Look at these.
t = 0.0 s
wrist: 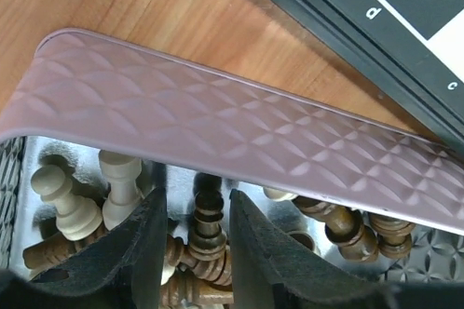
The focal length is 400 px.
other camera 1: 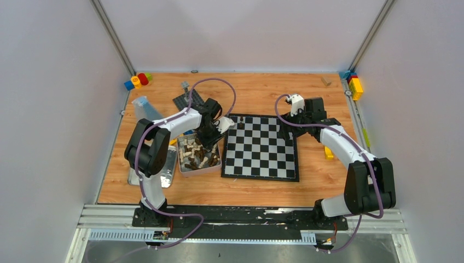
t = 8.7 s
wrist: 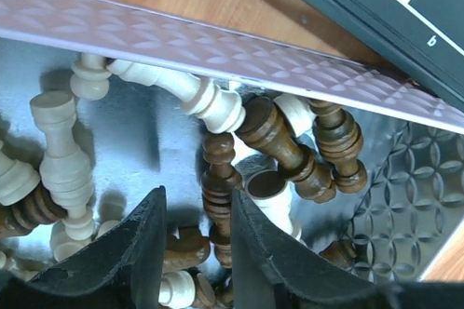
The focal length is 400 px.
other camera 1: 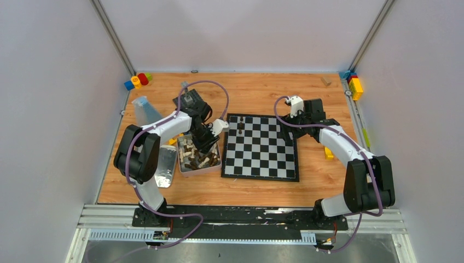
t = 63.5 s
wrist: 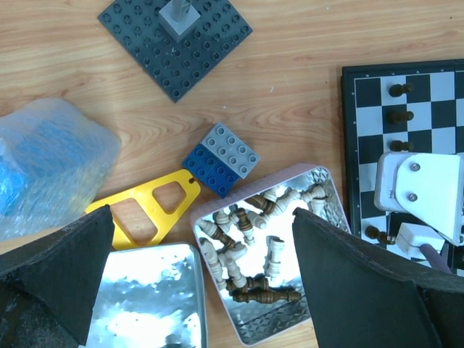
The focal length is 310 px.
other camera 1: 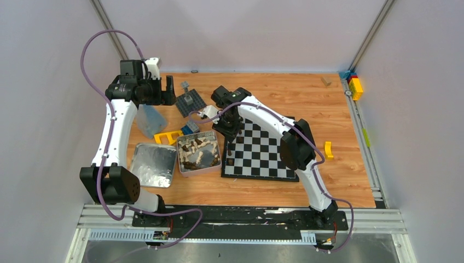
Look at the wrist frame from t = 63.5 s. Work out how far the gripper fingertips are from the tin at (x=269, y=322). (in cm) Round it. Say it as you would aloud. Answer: thirty-one centimetres
